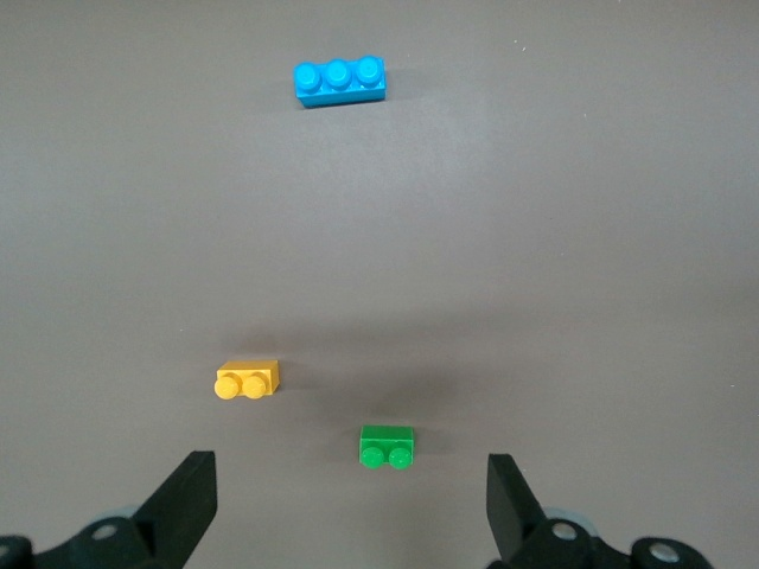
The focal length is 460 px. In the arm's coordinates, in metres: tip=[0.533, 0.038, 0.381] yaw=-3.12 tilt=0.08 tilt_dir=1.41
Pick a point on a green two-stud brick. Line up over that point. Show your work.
Green two-stud brick: pixel (386, 445)
Spot straight below the gripper: (379, 286)
Gap right in the picture ≈ 0.004 m
Gap up in the picture ≈ -0.179 m
Picture right, in the arm's axes = (cos(yaw), sin(yaw)) = (cos(-3.12), sin(-3.12)) = (-1.000, -0.022)
Picture up, in the arm's axes = (-sin(yaw), cos(yaw)) = (0.022, -1.000)
Move = gap right · picture right + gap up · picture up = 0.004 · (-1.000, -0.022) + (-0.179) · (0.022, -1.000) = (-0.008, 0.179) m
New position = tip + move = (0.533, 0.038) + (-0.008, 0.179) = (0.525, 0.217) m
Distance to move = √((-0.008)² + 0.179²) = 0.179 m
Lined up already (within 0.02 m)? 0.179 ≥ 0.02, so no
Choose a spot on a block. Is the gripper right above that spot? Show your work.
Block: pixel (340, 82)
Spot straight below the gripper: (379, 286)
Gap right in the picture ≈ -0.034 m
Gap up in the picture ≈ 0.220 m
Picture right, in the arm's axes = (cos(yaw), sin(yaw)) = (cos(-3.12), sin(-3.12)) = (-1.000, -0.022)
Picture up, in the arm's axes = (-sin(yaw), cos(yaw)) = (0.022, -1.000)
Move = gap right · picture right + gap up · picture up = -0.034 · (-1.000, -0.022) + 0.220 · (0.022, -1.000) = (0.039, -0.219) m
New position = tip + move = (0.533, 0.038) + (0.039, -0.219) = (0.572, -0.181) m
Distance to move = √(0.039² + (-0.219)²) = 0.222 m
Lined up (within 0.02 m)? 0.222 ≥ 0.02, so no
